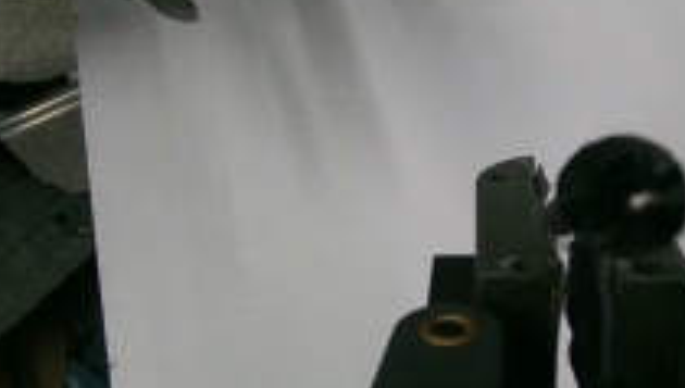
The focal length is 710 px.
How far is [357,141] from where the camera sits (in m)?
0.30

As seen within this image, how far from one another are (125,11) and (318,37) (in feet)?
0.41

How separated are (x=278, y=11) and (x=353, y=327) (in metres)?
0.17

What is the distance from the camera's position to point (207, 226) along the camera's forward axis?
31.2cm

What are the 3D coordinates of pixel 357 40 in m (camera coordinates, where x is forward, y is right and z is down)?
(0.328, 0.008, -0.070)

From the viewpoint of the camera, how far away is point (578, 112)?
264 mm

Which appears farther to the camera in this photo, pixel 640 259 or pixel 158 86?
pixel 158 86

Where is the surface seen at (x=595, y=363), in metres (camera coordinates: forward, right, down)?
(0.077, 0.029, 0.019)

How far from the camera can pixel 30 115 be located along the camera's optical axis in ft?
4.19

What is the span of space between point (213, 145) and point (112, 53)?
96mm

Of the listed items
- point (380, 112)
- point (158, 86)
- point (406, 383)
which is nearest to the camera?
point (406, 383)

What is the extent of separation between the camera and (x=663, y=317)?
69 mm

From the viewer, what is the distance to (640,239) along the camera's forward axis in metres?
0.07

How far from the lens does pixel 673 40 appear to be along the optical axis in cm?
26.1

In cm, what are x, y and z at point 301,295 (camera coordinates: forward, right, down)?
(27.8, -1.4, 3.8)

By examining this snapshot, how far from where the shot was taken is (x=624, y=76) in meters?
0.26

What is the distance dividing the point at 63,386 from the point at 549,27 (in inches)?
12.16

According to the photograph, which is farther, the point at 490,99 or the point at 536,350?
the point at 490,99

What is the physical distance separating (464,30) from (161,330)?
0.17 m

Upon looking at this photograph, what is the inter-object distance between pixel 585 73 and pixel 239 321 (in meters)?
0.17

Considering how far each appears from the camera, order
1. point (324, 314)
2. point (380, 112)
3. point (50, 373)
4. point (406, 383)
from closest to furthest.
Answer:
point (406, 383)
point (324, 314)
point (380, 112)
point (50, 373)

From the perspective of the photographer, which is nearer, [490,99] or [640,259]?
[640,259]

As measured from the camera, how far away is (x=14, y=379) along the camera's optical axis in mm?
401
